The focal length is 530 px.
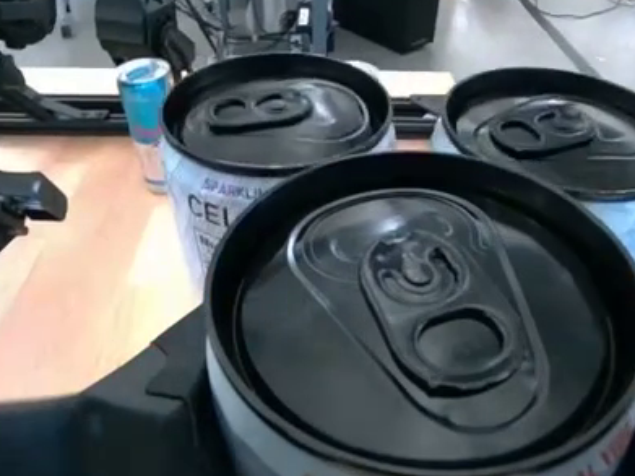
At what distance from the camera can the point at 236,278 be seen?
8.4 cm

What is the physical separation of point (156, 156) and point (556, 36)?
3.229 m

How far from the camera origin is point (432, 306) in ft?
0.246

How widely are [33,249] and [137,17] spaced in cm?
25.6

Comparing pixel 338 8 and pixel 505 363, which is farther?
pixel 338 8

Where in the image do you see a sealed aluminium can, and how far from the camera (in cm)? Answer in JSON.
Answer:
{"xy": [424, 312], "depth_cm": 7.4}

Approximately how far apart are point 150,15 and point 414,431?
57.5cm

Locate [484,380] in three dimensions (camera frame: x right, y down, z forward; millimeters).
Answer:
(21, 18, 68)

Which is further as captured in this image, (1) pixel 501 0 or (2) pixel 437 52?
(1) pixel 501 0

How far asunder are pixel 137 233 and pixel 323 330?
513 millimetres

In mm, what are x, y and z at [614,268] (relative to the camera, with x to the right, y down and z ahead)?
(45, 5, 78)

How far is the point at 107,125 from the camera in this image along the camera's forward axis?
0.679 meters

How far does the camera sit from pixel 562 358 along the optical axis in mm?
72

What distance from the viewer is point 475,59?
282.4cm

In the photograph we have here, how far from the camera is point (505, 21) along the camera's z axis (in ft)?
10.690

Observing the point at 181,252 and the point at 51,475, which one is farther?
the point at 181,252

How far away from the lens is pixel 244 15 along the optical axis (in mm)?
2988

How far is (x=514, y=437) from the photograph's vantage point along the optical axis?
6.4 centimetres
